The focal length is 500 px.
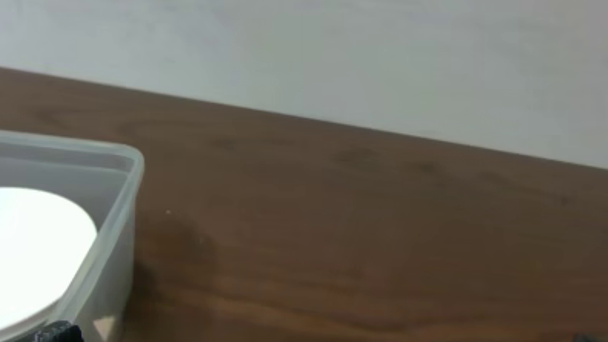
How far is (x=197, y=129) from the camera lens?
554 mm

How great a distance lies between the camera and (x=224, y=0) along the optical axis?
0.547 meters

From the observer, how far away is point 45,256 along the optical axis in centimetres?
27.2

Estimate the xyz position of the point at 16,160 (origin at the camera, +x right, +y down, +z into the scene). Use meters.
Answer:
(-0.167, -0.006, 0.293)

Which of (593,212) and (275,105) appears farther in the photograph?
(275,105)

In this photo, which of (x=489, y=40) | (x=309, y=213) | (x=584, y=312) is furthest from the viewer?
(x=489, y=40)

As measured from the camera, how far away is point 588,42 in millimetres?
537

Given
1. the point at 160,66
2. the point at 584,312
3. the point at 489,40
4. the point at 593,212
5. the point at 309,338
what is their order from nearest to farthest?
the point at 309,338 → the point at 584,312 → the point at 593,212 → the point at 489,40 → the point at 160,66

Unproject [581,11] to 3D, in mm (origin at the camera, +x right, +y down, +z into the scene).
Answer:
(294, -169, 523)

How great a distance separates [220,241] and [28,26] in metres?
0.385

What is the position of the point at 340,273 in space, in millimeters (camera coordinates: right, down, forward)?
(28, 79, 379)

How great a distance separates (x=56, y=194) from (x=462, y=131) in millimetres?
459

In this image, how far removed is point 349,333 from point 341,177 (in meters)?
0.208

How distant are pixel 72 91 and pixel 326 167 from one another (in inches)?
12.58

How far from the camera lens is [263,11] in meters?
0.549

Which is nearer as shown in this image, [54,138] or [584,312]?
[54,138]

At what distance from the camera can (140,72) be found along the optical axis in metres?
0.600

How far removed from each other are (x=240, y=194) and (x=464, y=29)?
30.4cm

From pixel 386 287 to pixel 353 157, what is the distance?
0.676ft

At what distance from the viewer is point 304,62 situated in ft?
1.885

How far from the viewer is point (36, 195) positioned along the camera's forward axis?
0.952ft

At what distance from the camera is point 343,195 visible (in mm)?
476

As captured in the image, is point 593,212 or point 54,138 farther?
point 593,212
